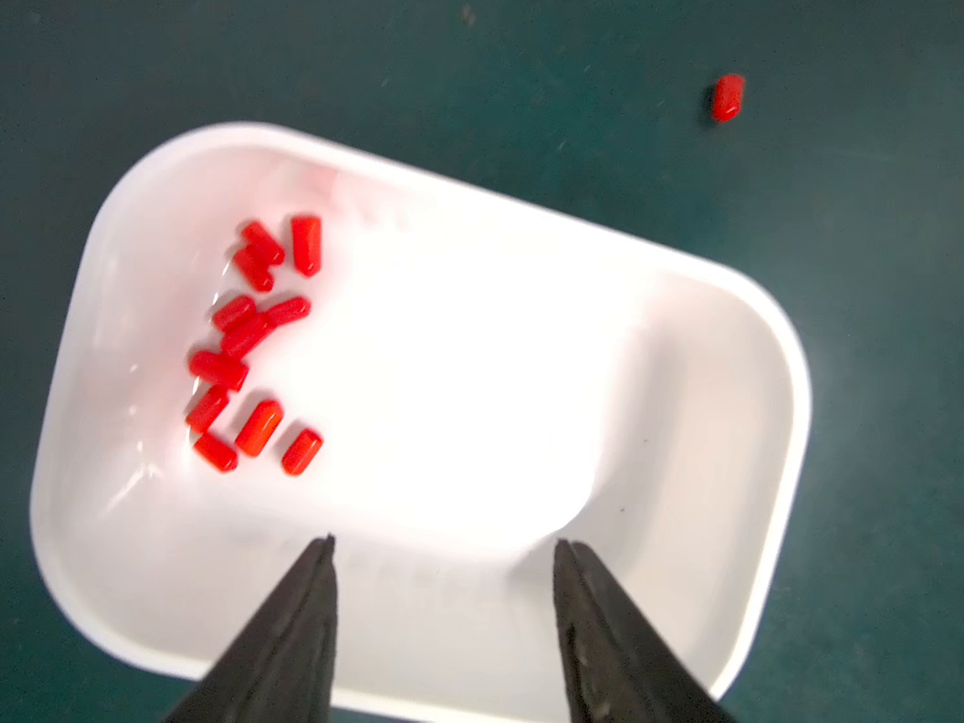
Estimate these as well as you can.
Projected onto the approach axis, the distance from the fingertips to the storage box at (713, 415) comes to 9.3 cm.
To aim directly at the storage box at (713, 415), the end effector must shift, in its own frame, down.
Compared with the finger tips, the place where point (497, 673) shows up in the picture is lower.
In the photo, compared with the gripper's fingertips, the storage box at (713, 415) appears higher.
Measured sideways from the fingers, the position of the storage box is 11.5 cm to the right.
